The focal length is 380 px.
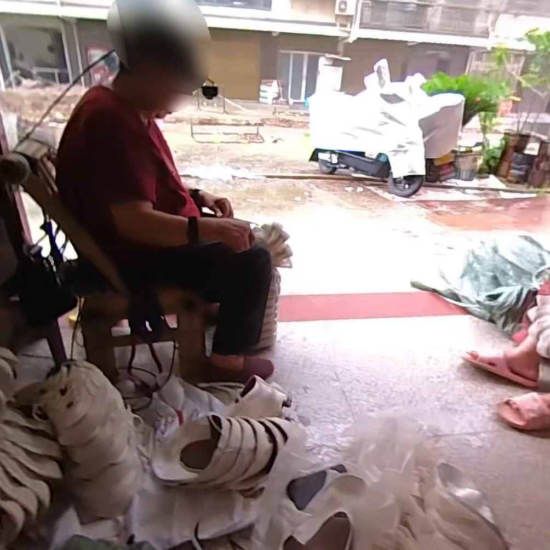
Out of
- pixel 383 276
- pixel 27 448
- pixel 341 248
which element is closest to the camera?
pixel 27 448

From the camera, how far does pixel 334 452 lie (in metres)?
1.01

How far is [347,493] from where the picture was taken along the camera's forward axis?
80.9cm

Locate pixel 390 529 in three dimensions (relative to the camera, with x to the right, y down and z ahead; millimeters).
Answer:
(232, 512, 764)

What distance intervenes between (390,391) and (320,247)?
1.39 m

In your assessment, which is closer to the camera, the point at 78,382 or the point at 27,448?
the point at 27,448

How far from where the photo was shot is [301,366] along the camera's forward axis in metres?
1.32

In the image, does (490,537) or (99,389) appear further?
(99,389)

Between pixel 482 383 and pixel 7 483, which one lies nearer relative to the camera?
pixel 7 483

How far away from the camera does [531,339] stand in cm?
125.7

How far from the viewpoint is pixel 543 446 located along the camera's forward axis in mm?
1057

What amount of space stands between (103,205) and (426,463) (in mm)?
1099

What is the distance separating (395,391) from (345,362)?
0.19 m

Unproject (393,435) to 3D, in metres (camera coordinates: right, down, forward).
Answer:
(0.287, 0.388, 0.920)

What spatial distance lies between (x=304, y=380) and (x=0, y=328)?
2.967 ft

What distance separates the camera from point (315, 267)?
211.2 cm

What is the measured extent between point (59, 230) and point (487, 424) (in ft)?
4.37

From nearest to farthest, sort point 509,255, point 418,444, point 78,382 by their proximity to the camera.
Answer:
point 78,382, point 418,444, point 509,255

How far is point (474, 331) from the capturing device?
1.51m

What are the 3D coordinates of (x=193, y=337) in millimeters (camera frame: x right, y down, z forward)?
(-259, 197, 1201)

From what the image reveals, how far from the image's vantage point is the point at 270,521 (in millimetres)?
816

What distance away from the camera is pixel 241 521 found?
2.739 feet

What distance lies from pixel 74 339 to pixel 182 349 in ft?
1.01
